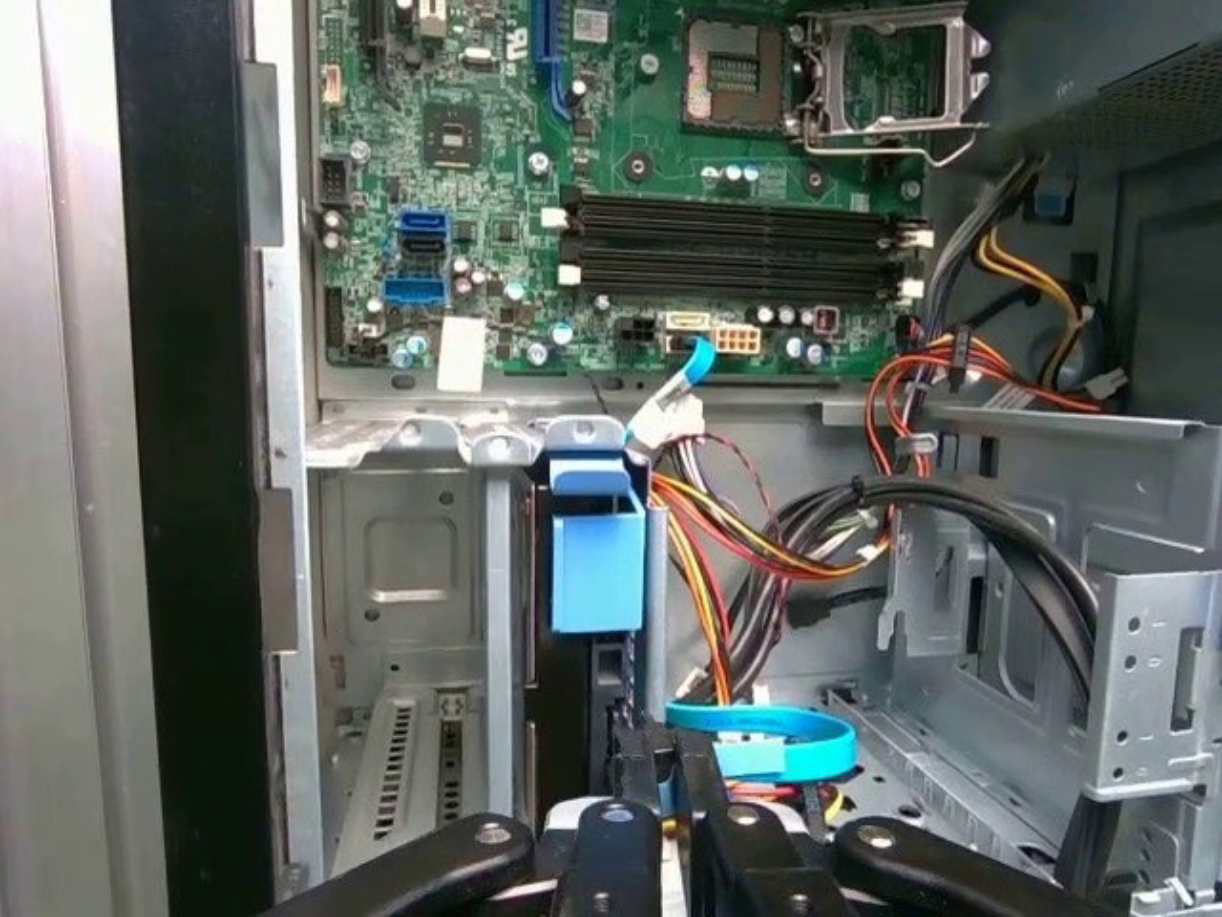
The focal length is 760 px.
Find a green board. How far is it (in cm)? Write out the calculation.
Pixel: (631, 115)
Edge pixels: (346, 187), (917, 187)
Span in the image = 917 - 346 = 571 px
True span ≈ 23.0 cm
Depth = focal length · true span / span in the image = 760 · 23.0 / 571 = 30.6 cm
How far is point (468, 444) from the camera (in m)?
0.159
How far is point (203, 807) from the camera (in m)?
0.139
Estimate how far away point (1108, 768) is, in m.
0.194
